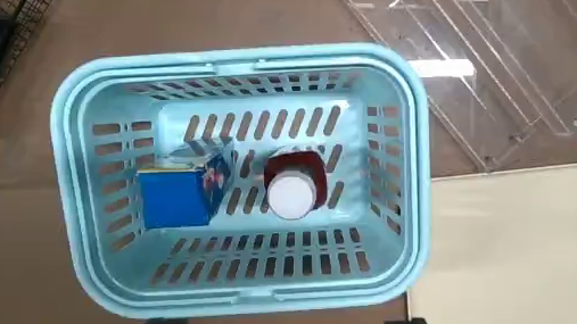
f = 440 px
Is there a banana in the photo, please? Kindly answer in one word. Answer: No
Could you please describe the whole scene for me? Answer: A light blue plastic basket with slotted sides and base is seen from above. Inside it are a blue box-shaped item and a dark red container with a white top. Around the basket there are brownish and pale surfaces, with some thin rails or wires at the upper right.
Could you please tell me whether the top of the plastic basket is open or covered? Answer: The top of the basket is open.
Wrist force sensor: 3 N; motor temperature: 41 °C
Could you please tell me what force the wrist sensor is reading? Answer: The wrist force sensor is reading 3 N.
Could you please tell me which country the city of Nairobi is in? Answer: Kenya
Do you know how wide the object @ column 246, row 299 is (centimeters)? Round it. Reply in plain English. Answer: Around 32 cm across.
